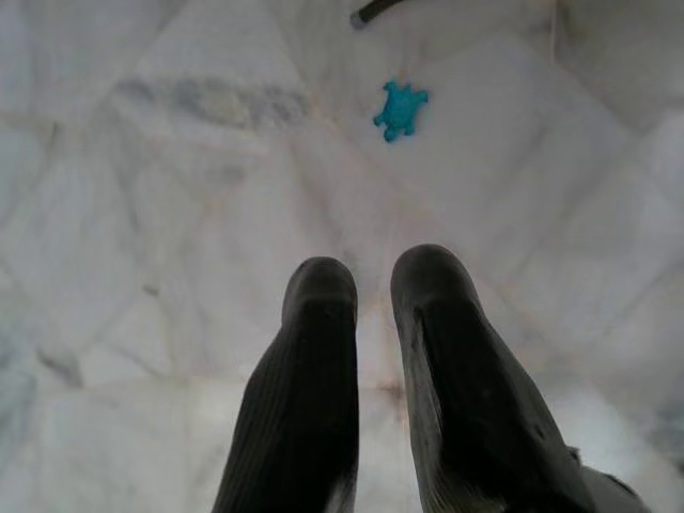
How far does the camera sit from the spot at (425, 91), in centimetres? around 71.2 cm
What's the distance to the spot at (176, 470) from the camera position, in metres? around 0.815 m
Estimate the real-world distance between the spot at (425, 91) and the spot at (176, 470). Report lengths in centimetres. around 79.4 cm
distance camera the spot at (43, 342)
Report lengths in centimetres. around 87.8 cm
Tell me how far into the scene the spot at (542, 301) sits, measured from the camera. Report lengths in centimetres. around 66.5 cm
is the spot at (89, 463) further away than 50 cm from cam yes
